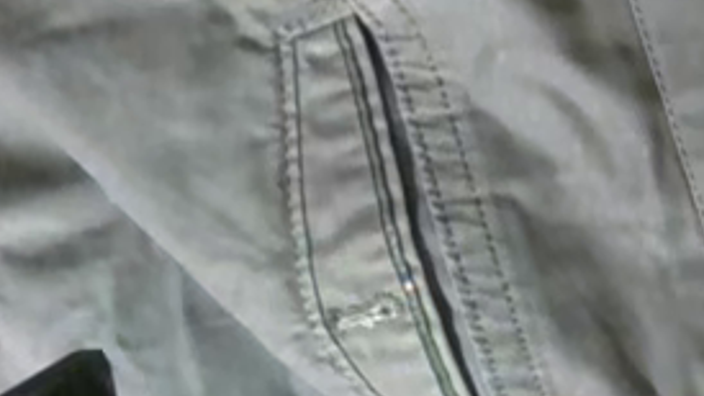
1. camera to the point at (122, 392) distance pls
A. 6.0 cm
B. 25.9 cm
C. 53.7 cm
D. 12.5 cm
B.
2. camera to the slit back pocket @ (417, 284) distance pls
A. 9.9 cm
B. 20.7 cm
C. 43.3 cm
B.
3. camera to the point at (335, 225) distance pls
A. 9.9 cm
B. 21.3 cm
B.
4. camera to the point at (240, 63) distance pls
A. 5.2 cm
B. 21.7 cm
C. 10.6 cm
B.
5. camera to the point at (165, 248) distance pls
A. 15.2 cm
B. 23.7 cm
B.
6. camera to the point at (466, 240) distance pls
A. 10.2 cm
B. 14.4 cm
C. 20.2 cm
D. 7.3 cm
C.
